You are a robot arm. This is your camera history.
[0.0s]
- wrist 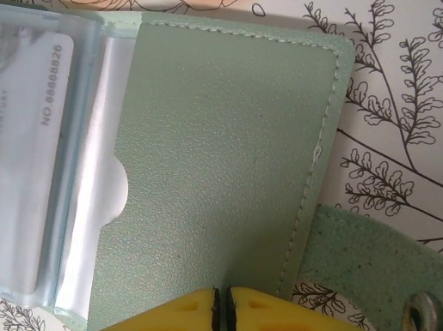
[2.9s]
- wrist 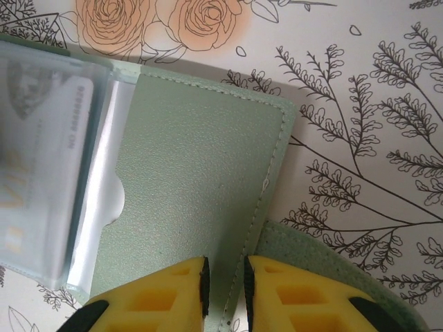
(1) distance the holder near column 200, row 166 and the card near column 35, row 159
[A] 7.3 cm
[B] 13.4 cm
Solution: A
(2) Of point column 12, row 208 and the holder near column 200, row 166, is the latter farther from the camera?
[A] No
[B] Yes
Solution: A
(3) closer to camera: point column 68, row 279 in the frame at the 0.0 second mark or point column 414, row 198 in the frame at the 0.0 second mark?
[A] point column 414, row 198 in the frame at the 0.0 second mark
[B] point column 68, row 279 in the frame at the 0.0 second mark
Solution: A
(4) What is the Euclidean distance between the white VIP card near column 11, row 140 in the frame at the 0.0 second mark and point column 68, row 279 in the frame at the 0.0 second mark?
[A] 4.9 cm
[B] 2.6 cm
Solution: A
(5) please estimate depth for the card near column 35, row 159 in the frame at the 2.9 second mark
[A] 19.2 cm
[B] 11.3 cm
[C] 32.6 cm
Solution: B
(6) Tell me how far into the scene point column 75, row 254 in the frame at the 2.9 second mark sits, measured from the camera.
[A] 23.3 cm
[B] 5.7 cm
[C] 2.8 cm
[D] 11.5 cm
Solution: D
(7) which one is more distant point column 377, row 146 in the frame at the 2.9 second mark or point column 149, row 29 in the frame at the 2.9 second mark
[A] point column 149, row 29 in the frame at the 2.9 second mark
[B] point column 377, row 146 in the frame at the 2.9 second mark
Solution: A
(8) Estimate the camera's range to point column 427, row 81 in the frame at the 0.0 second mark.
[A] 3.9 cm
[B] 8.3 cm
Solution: B
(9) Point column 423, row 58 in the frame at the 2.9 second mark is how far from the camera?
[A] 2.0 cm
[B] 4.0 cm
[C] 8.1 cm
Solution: C
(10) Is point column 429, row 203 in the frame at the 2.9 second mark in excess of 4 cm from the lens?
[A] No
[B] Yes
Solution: B
